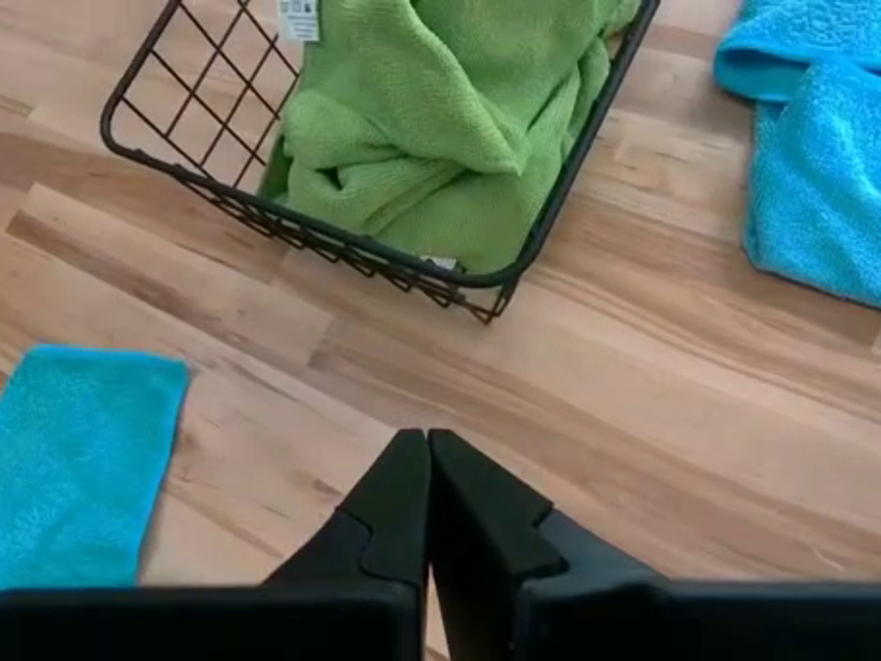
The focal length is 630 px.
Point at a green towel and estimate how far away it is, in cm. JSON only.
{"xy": [435, 113], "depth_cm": 26.4}
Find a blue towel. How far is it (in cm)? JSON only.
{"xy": [41, 518], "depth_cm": 37.4}
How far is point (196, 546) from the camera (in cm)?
36.1
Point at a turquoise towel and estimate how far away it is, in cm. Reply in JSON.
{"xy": [866, 172], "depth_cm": 29.1}
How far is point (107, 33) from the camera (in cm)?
50.5
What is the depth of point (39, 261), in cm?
45.7
